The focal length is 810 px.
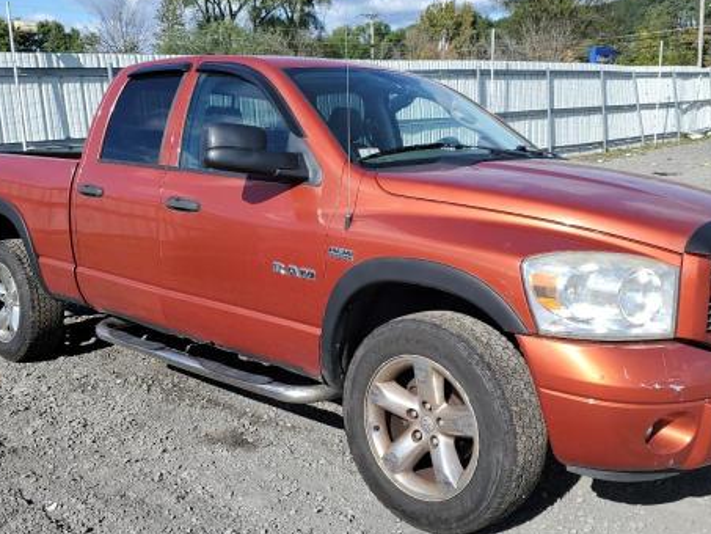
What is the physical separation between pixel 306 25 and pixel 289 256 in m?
45.1

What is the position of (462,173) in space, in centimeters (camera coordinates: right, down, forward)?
(45, -39, 340)

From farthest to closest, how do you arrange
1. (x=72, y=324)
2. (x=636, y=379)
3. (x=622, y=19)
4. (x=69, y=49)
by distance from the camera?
1. (x=622, y=19)
2. (x=69, y=49)
3. (x=72, y=324)
4. (x=636, y=379)

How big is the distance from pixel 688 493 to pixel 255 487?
1.89m

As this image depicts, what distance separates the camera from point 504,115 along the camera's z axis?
61.3ft

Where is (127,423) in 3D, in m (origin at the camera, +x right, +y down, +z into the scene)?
(-1.23, 0.85, 4.39)

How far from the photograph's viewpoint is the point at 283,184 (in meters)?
3.59

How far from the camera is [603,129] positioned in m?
22.6

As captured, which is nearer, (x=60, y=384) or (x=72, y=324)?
(x=60, y=384)

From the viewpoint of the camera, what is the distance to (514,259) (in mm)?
2821

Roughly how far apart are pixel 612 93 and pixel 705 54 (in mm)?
34359

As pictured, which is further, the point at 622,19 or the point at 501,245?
the point at 622,19

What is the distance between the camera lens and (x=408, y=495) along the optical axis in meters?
3.20

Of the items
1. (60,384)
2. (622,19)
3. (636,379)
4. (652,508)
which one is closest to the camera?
(636,379)

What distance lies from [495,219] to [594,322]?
1.73ft

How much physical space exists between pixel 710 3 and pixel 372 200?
2685 inches

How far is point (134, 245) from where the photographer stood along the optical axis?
4315 millimetres

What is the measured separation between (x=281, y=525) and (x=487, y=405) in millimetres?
1058

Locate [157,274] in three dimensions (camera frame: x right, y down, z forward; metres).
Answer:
(-1.03, 0.04, 4.21)

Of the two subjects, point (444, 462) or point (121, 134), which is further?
point (121, 134)

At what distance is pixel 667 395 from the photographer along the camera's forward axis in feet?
8.66

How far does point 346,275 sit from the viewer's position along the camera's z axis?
130 inches

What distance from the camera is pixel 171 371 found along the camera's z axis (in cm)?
522
